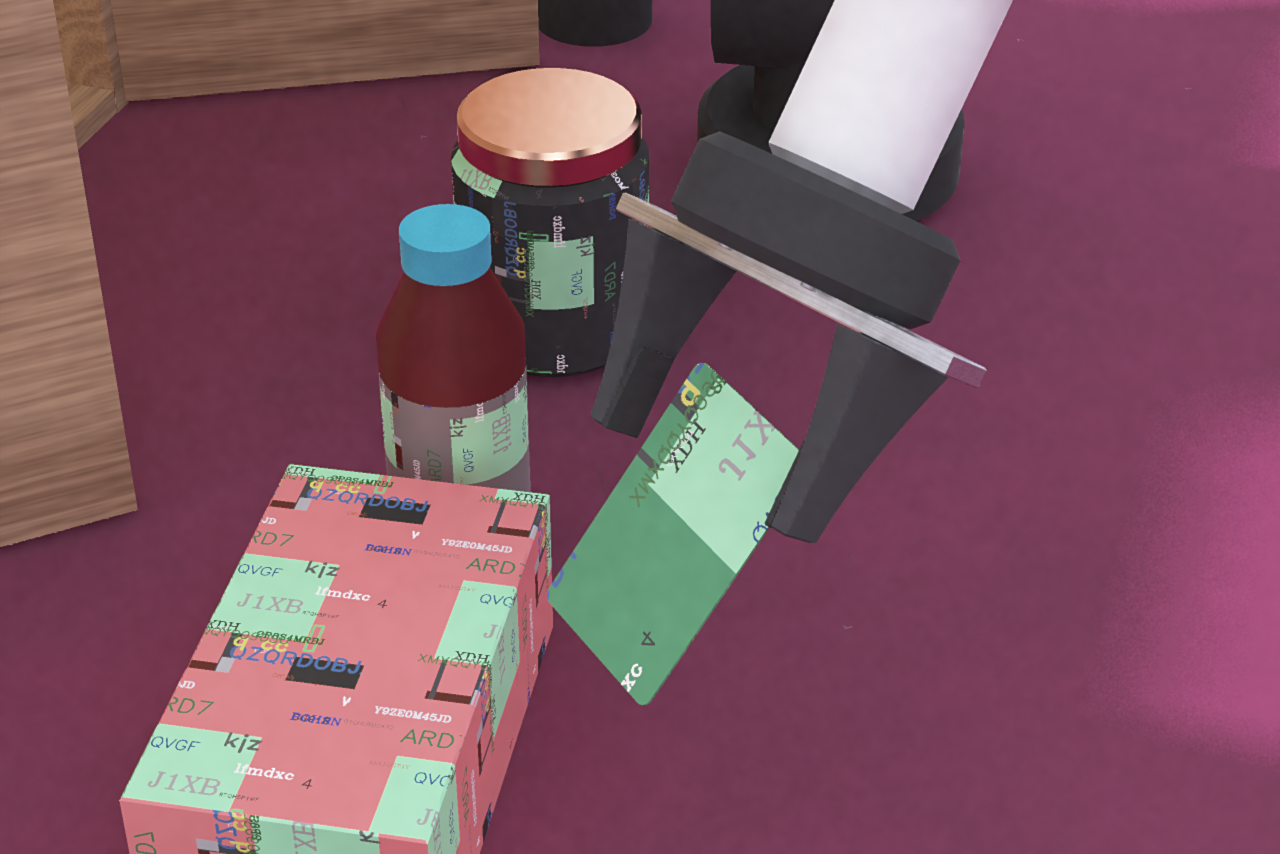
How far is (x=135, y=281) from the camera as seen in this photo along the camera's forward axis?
0.976 metres

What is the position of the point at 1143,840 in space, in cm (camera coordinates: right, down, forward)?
(15.8, 13.0, 72.0)

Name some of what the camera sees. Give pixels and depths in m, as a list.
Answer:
- jar [554, 203]: 0.865 m
- card [673, 532]: 0.651 m

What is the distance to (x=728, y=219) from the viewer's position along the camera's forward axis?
60.9 cm

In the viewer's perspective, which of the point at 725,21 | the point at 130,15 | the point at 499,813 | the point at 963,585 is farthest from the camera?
the point at 130,15

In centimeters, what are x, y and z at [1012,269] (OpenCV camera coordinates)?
(16.0, -6.8, 98.5)

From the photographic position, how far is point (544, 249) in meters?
0.877

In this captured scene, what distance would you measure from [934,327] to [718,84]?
173mm

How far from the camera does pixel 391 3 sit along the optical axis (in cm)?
109.3

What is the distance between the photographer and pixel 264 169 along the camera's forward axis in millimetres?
1051

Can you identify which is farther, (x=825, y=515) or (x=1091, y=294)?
(x=1091, y=294)

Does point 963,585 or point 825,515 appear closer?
point 825,515

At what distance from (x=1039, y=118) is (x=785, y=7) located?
0.628 feet

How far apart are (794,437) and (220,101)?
37.5 centimetres

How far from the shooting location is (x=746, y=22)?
962 mm

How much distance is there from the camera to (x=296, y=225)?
101.2cm

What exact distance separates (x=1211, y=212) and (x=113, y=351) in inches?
19.02

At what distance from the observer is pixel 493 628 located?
709mm
